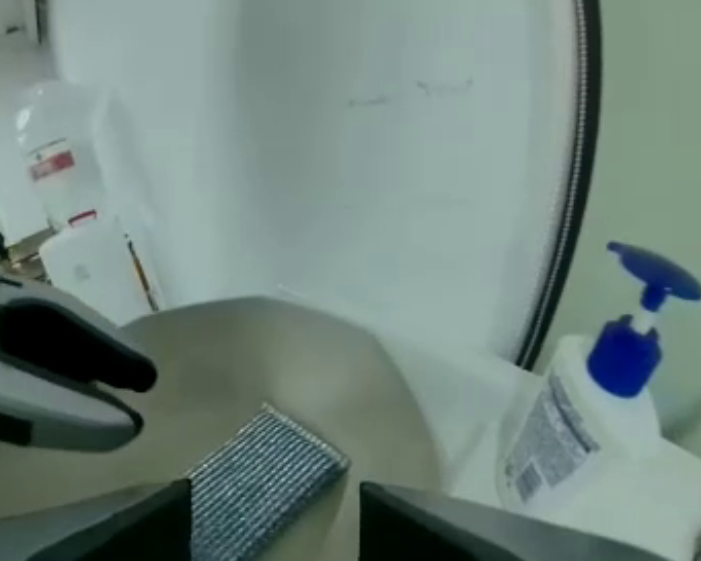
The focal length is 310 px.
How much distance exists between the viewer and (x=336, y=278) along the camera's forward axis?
0.365 m

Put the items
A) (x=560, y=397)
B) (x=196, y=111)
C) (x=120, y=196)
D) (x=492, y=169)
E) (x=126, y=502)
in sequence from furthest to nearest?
1. (x=120, y=196)
2. (x=196, y=111)
3. (x=492, y=169)
4. (x=560, y=397)
5. (x=126, y=502)

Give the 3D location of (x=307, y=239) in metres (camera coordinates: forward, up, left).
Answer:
(0.377, 0.051, 0.051)

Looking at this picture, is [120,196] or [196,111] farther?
[120,196]

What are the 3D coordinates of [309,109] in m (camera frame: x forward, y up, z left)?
(0.298, 0.171, 0.035)

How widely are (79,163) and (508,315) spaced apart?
4.016 feet

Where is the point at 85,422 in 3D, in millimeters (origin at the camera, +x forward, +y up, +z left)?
(93, -58, 112)

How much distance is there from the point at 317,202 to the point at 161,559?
1.089 feet

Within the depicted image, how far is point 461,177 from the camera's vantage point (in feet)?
0.746

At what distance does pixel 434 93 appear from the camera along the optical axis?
0.703ft

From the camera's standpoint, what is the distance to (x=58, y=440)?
8.4 cm

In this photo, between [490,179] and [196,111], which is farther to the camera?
[196,111]

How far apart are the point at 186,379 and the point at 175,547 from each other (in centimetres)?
21.3

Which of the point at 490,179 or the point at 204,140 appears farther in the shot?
the point at 204,140

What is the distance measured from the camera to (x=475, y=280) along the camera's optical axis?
0.249 m

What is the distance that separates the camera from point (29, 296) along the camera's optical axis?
0.117m

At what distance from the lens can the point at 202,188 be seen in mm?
543

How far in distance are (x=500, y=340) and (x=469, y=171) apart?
0.136 meters

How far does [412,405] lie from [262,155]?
34.1 centimetres

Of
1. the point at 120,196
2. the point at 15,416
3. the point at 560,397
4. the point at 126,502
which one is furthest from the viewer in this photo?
the point at 120,196

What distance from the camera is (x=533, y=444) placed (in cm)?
15.5

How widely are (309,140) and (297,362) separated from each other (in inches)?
8.77

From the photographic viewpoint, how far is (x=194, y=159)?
524mm
